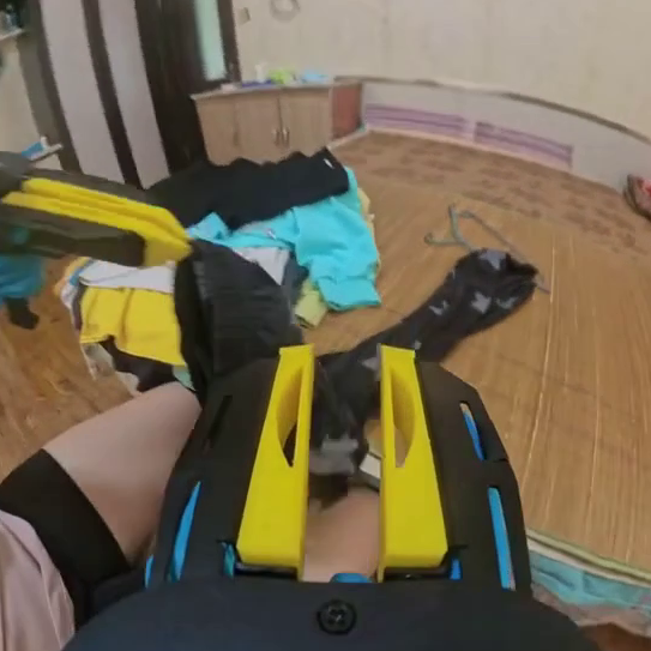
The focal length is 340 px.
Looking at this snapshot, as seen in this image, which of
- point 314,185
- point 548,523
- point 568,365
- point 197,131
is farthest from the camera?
point 197,131

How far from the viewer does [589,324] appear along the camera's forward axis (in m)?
0.565

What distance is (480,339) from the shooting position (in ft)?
1.770

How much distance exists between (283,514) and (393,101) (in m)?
2.163

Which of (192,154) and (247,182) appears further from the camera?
(192,154)

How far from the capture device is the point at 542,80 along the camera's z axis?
122.6cm

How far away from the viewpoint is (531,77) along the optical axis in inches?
49.08

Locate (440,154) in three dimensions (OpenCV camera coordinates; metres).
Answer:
(0.546, -0.833, 1.467)

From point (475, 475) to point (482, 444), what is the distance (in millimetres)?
11

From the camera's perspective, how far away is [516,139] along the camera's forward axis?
1.487 m

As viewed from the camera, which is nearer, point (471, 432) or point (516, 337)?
point (471, 432)

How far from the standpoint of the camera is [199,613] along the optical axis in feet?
0.132

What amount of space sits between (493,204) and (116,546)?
49.14 inches

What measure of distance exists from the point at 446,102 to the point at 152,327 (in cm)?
185.9

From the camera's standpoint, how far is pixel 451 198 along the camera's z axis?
1.020 metres

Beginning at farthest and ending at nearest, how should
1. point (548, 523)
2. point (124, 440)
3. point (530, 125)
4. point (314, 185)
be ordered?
point (530, 125) > point (314, 185) > point (124, 440) > point (548, 523)

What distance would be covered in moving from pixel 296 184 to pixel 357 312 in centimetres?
33.5

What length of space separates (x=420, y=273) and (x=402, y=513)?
66.6cm

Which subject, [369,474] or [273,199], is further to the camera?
[273,199]

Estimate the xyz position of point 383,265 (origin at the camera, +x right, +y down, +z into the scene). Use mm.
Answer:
(121, -128, 709)

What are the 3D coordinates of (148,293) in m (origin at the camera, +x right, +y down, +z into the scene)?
(-0.343, -0.067, 0.604)

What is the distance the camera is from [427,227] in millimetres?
856

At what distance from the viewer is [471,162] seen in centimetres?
137.5
